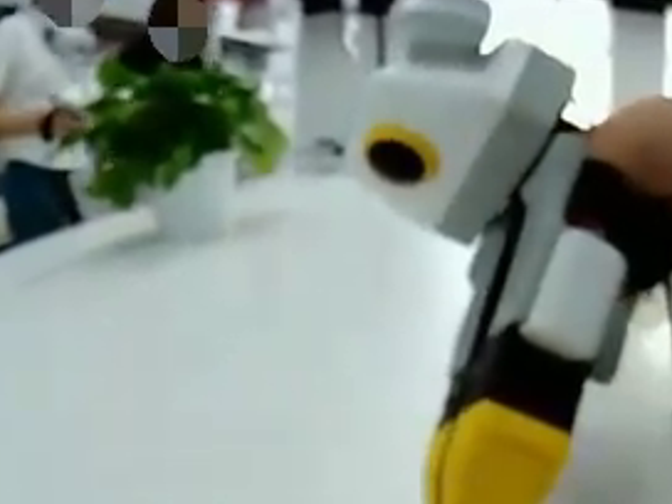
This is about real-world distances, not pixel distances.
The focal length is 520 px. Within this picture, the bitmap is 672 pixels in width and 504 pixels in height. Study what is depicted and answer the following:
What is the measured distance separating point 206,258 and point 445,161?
51.4 cm

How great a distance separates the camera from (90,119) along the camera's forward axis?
0.749 meters

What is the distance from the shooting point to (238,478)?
0.207 meters

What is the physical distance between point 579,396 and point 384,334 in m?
0.238

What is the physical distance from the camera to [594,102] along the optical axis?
4592mm

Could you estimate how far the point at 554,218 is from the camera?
0.452ft

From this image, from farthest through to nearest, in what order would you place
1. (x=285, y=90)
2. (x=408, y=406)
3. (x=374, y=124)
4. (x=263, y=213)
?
(x=285, y=90) > (x=263, y=213) > (x=408, y=406) > (x=374, y=124)

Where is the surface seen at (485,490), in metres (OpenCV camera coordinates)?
(0.035, 0.057, 0.113)

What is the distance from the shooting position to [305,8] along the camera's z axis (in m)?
5.122

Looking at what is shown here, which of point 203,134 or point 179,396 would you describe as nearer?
point 179,396

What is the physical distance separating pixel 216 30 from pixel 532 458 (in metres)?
3.827

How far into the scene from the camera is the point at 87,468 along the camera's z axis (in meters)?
0.220

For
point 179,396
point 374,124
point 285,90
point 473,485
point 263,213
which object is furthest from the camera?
point 285,90

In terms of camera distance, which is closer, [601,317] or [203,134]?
[601,317]

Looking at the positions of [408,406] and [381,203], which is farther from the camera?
[381,203]

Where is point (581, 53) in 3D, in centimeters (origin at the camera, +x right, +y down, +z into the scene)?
(226.7, -210.2, 456.5)

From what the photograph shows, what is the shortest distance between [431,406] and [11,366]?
0.331m

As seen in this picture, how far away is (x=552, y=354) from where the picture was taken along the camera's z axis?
0.121 m

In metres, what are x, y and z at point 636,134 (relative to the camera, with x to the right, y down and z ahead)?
(0.104, -0.048, 0.166)

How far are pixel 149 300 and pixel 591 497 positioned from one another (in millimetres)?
430

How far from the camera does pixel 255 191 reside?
1.438 metres

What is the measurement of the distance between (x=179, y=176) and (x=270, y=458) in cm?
61.1

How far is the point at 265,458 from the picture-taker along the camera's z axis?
0.723ft
